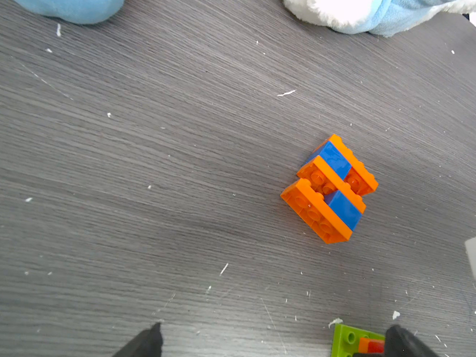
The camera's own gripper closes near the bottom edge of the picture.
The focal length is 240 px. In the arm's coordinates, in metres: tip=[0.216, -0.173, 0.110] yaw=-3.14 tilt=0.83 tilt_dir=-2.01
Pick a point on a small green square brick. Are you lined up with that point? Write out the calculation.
Small green square brick: pixel (346, 337)
Spot straight below the gripper: (213, 313)
Gap right in the image ≈ 0.112 m
Gap up in the image ≈ -0.022 m
Image right, in the arm's axes = (cos(yaw), sin(yaw)) = (cos(-3.14), sin(-3.14)) = (-1.000, -0.002)
Image up, in the arm's axes = (-sin(yaw), cos(yaw)) = (0.002, -1.000)
Move = gap right * image right + gap up * image up = 0.112 * (-1.000, -0.002) + (-0.022) * (0.002, -1.000) = (-0.112, 0.022) m
Target = tip + move = (0.216, -0.173) + (-0.112, 0.022) = (0.104, -0.151) m
Length of the move = sqrt((-0.112)^2 + 0.022^2) = 0.114 m
Lined up (within 0.02 m)? 0.114 >= 0.02, so no
